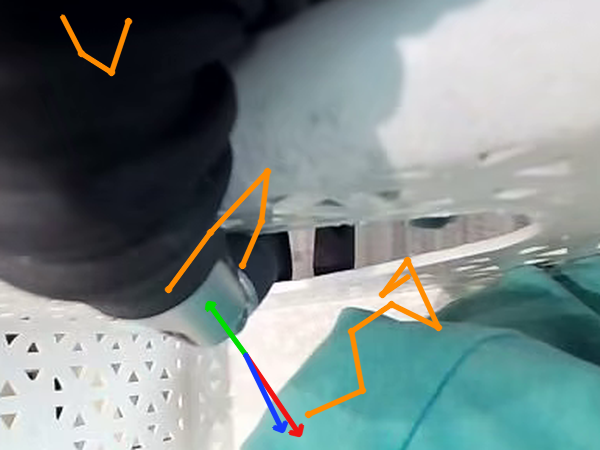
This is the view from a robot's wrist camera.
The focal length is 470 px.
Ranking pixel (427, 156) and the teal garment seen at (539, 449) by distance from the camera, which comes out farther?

The teal garment seen at (539, 449), I'd say.

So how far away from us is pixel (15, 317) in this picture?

Estimated at 20 cm.

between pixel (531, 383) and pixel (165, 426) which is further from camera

pixel (165, 426)

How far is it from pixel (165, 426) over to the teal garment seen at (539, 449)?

About 21 cm apart.

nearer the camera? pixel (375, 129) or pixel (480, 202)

The nearer one is pixel (375, 129).

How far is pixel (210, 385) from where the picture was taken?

Roughly 29 cm.

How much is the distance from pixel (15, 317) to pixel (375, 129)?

19 cm

